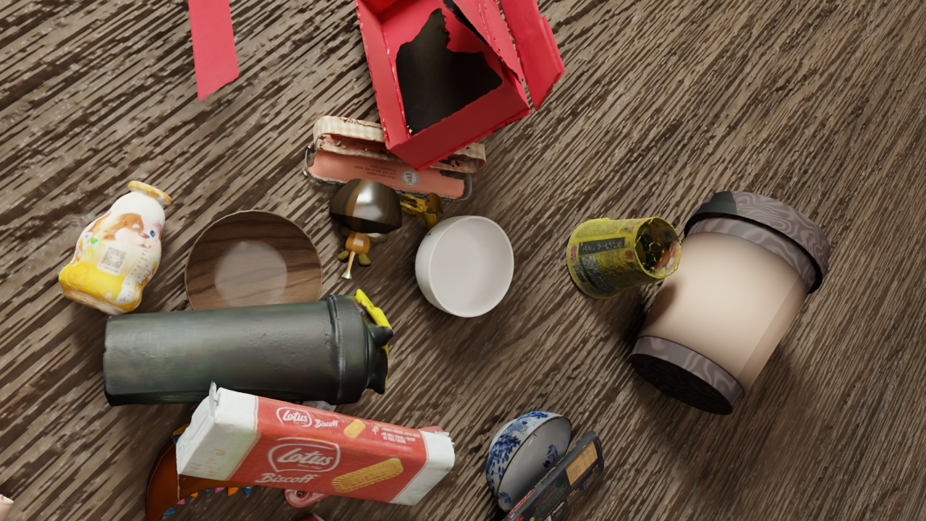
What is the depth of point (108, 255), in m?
0.517
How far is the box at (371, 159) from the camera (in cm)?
67.9
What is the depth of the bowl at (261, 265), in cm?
60.5
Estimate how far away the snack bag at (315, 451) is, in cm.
55.7
